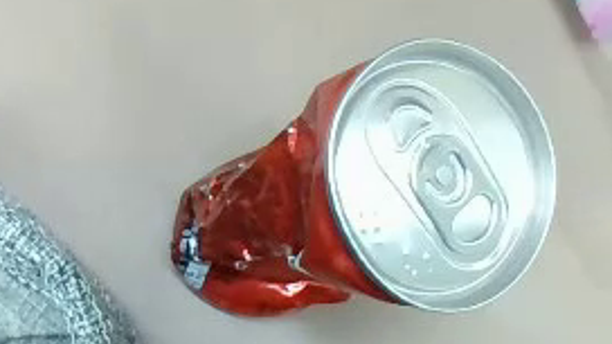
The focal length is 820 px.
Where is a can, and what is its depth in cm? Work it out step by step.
Location: (403, 192)
Endpoints: (360, 63), (365, 292)
Size in pixels = √((365 - 360)² + (292 - 63)²) = 229 px
Actual size ≈ 4.2 cm
Distance = focal length × actual size / size in pixels = 820 × 4.2 / 229 = 15.0 cm
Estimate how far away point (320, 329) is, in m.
0.264
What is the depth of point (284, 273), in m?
0.206
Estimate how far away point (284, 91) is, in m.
0.272
